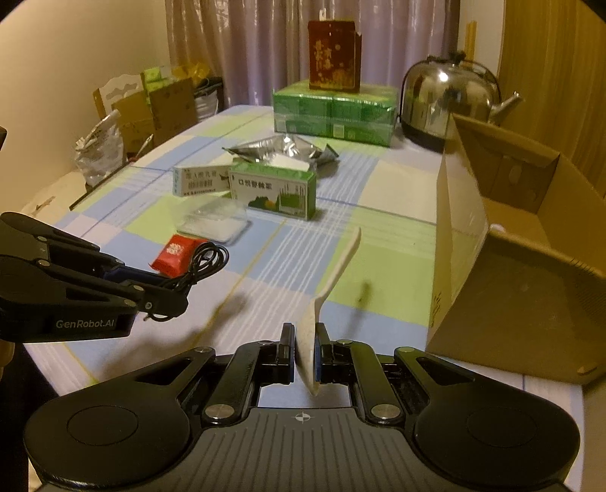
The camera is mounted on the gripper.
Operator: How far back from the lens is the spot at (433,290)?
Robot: Approx. 0.257 meters
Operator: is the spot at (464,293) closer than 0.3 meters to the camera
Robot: Yes
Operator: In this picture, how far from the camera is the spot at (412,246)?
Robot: Approx. 0.317 meters
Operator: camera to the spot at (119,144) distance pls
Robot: Approx. 0.996 meters
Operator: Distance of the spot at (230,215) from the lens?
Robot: Approx. 0.363 meters
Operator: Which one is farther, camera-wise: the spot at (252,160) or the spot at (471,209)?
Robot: The spot at (252,160)
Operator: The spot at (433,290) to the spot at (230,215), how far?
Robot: Approx. 0.264 meters
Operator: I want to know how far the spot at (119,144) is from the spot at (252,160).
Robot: Approx. 0.992 meters
